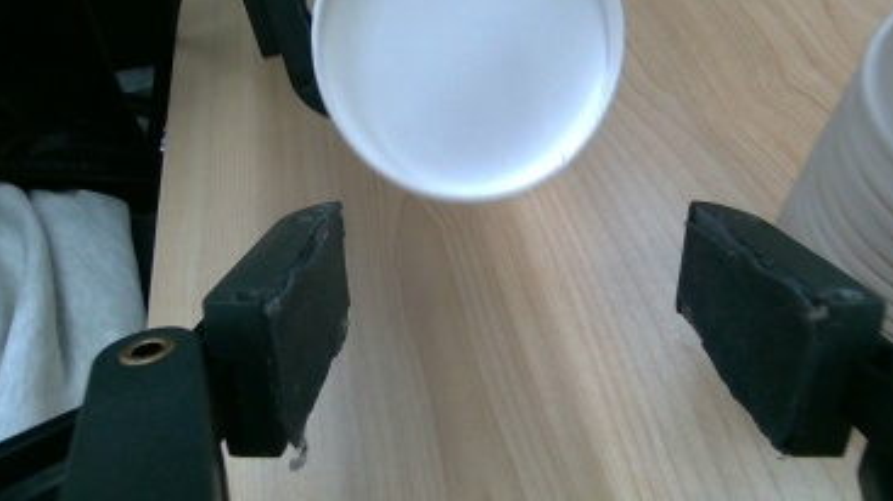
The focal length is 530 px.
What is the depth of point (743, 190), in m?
0.210
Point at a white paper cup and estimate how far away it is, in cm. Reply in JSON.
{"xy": [465, 42], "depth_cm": 9.8}
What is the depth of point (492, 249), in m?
0.218
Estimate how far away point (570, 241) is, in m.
0.213
